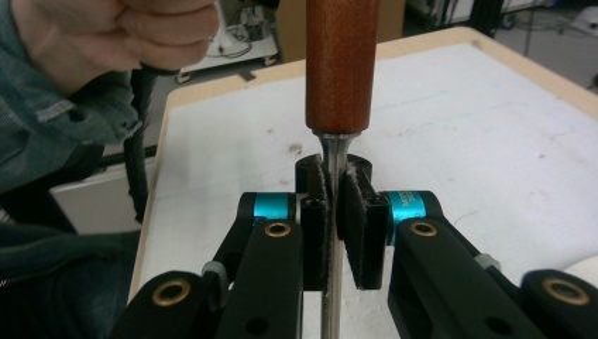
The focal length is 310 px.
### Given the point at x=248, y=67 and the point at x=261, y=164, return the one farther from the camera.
The point at x=248, y=67.

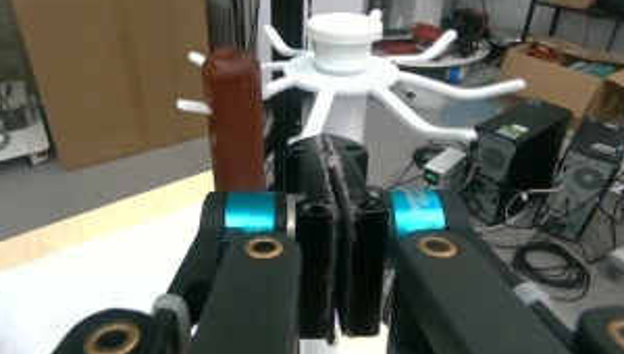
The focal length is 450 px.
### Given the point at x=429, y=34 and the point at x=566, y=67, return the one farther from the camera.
The point at x=429, y=34.

